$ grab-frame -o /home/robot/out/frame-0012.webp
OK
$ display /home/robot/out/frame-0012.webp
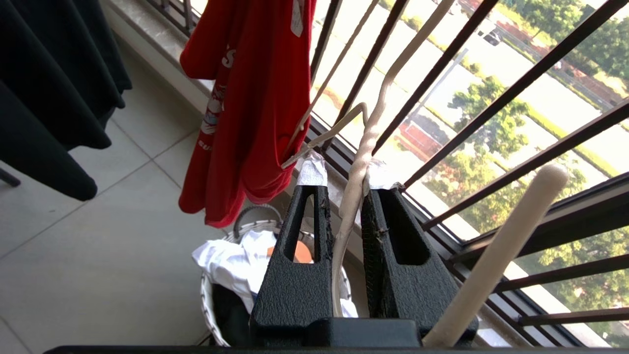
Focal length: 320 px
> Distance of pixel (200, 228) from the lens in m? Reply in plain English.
Estimated at 1.150 m.
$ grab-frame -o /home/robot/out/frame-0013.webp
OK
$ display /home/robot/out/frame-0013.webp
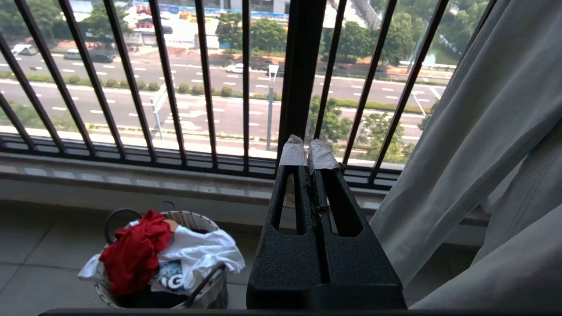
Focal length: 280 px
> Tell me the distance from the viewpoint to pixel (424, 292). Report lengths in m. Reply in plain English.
Pixel (424, 292) sits about 1.122 m away.
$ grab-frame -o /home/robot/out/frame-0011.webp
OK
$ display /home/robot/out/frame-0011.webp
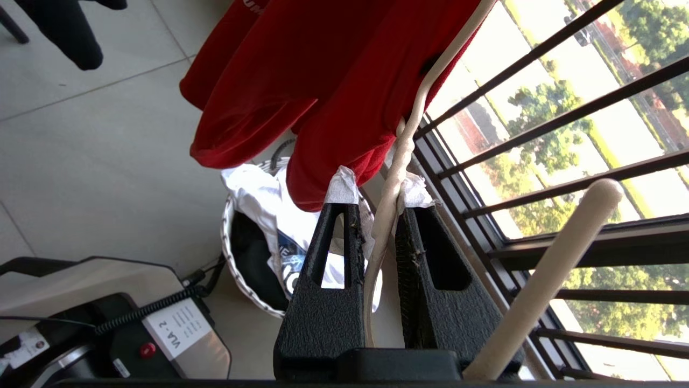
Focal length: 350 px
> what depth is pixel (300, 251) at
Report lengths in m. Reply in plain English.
Around 0.734 m.
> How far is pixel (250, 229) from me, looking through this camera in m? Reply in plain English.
It's roughly 0.772 m from the lens.
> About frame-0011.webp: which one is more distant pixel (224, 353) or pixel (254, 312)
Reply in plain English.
Pixel (254, 312) is the farther one.
